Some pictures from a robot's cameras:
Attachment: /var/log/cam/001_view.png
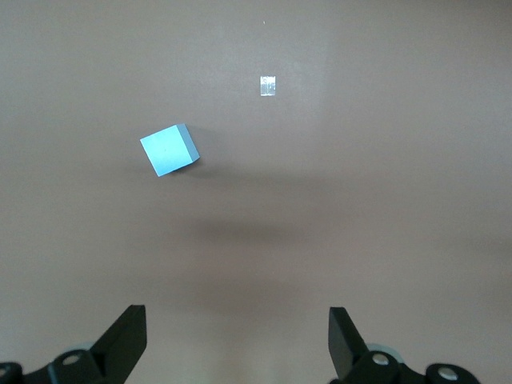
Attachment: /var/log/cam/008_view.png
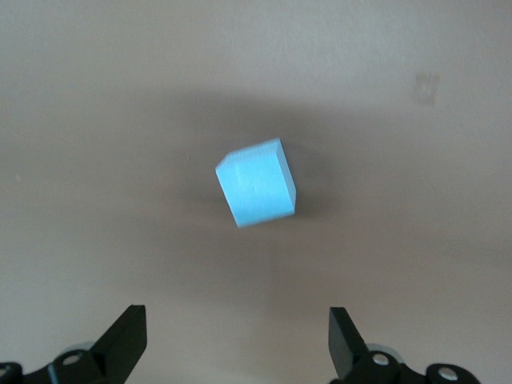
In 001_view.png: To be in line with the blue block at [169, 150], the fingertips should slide 12.4 centimeters left.
